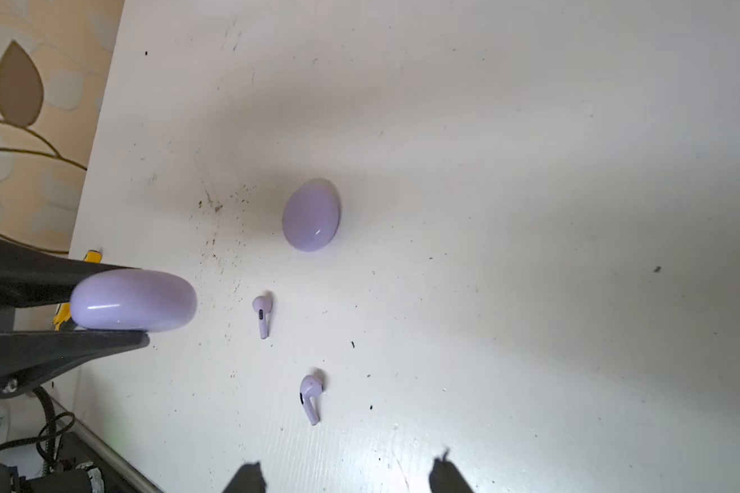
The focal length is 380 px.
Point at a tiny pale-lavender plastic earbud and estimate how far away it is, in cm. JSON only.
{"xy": [311, 387], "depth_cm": 27.1}
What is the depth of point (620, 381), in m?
0.18
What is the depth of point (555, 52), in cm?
22.2
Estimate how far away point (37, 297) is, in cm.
18.7
